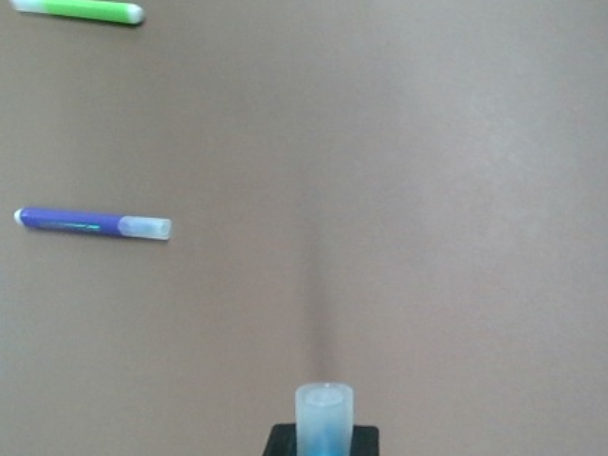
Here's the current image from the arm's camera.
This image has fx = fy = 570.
[request] What's the z-distance of the spot at (x=301, y=405) from the camera? [cm] Just the number.
[reply] 14.5
[request] Compare the depth of the spot at (x=551, y=345) and the spot at (x=339, y=260). Which is farther?
[reply] spot at (x=339, y=260)
[request] how far is the spot at (x=301, y=405) from the spot at (x=94, y=312) in real life
[cm] Just the number.
[reply] 32.6
[request] Less than 20 centimetres from the camera: is that where the spot at (x=347, y=415) is? True or false?
[reply] True
[request] Straight-line distance, the spot at (x=339, y=260) to the spot at (x=594, y=72)? [cm] Just the number.
[reply] 21.5
[request] Which is nearer in depth, the spot at (x=94, y=312) or the spot at (x=594, y=72)?
[reply] spot at (x=594, y=72)
[request] the depth at the spot at (x=43, y=408)? [cm] Just the number.
[reply] 42.2
[request] The spot at (x=43, y=408) and the spot at (x=347, y=415): distance? [cm] Just the number.
[reply] 35.1
